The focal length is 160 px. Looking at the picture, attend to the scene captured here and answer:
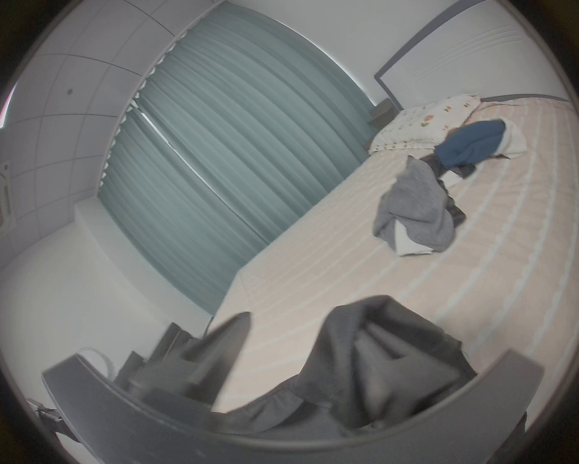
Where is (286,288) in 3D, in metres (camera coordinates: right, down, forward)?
(-0.012, 0.216, 0.583)

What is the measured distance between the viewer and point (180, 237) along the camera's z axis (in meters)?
1.67

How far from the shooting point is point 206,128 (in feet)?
3.98

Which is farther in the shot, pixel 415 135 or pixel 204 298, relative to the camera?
pixel 204 298

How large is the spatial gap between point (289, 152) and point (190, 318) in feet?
8.38

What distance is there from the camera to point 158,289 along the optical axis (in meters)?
1.77

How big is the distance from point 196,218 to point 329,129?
63.38 inches

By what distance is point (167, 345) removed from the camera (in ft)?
4.53

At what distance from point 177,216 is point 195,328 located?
1635 millimetres

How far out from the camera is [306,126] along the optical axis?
120.7cm

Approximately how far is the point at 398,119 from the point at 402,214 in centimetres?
98.9

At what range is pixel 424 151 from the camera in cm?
48.5

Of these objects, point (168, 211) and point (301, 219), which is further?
point (168, 211)

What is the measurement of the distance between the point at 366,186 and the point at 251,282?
0.85 meters

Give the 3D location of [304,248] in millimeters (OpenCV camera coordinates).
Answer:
(73, 77, 734)

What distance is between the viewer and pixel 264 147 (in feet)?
4.22

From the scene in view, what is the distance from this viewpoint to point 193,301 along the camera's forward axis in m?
2.11

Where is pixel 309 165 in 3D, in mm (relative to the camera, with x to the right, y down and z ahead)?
(185, -599, 1335)

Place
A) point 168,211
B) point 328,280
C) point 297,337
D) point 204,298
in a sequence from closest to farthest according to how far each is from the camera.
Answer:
point 297,337 < point 328,280 < point 168,211 < point 204,298

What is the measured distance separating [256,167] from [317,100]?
0.83 m

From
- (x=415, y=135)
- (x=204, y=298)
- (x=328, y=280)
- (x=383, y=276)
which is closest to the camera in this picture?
(x=383, y=276)

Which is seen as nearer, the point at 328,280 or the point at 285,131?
the point at 328,280

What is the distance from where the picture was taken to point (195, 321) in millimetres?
1942
